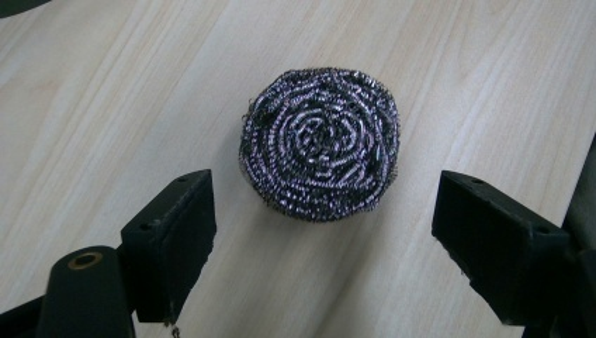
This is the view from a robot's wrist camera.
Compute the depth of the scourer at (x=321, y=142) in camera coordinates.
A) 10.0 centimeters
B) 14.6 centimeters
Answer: A
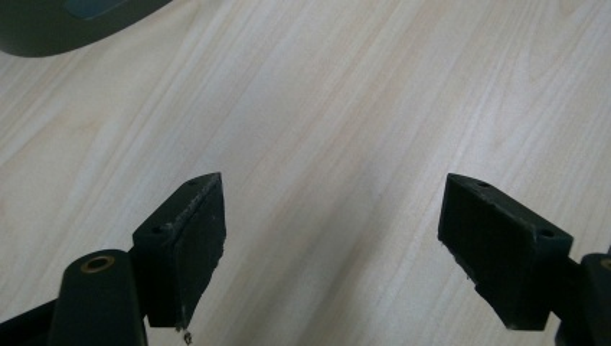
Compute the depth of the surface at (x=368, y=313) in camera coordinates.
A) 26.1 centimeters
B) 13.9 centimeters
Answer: B
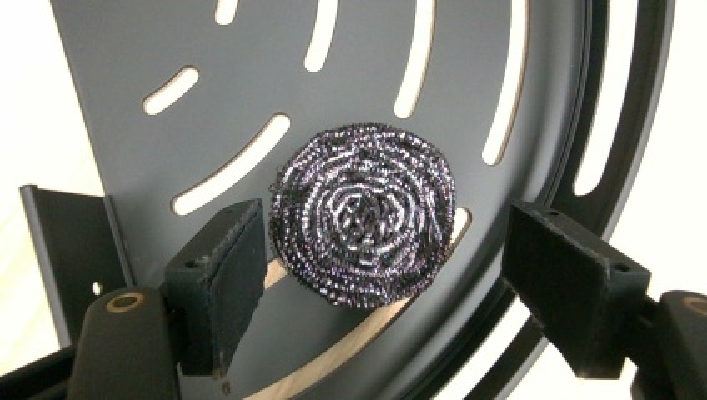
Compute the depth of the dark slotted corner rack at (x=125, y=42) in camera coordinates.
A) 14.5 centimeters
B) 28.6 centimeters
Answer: A
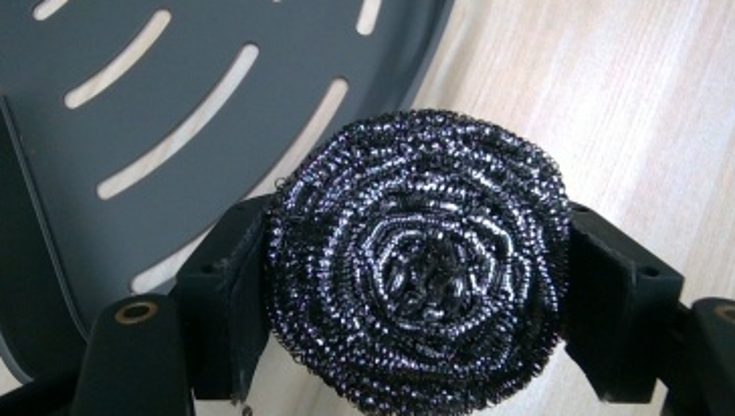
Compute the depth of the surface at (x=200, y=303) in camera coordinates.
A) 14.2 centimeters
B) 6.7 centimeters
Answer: B
